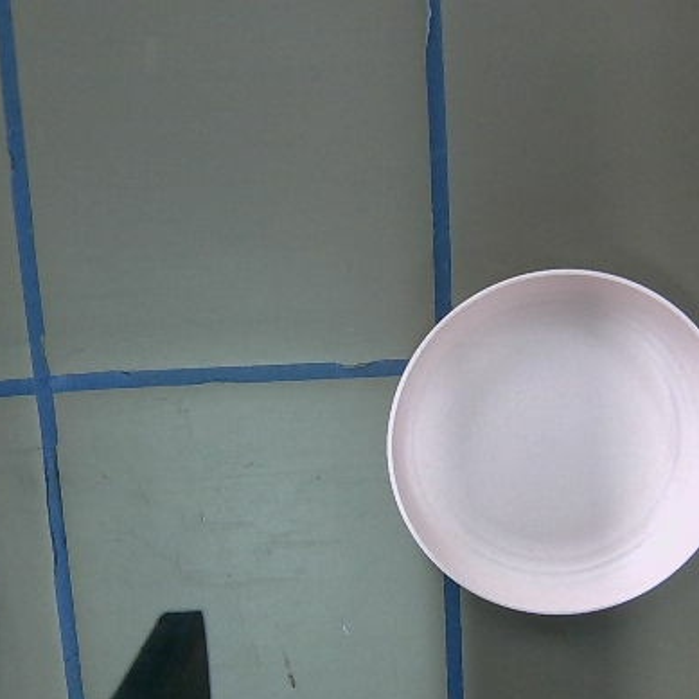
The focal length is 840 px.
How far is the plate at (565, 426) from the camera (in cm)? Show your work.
Physical span: about 19.9 cm
Edge pixels: (563, 270), (563, 613)
Span in pixels = 613 - 270 = 343 px
Distance from the camera = focal length * physical span / span in pixels = 840 * 19.9 / 343 = 48.7 cm
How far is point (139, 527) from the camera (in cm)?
51.4
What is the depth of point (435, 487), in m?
0.50
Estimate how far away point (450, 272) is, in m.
0.49
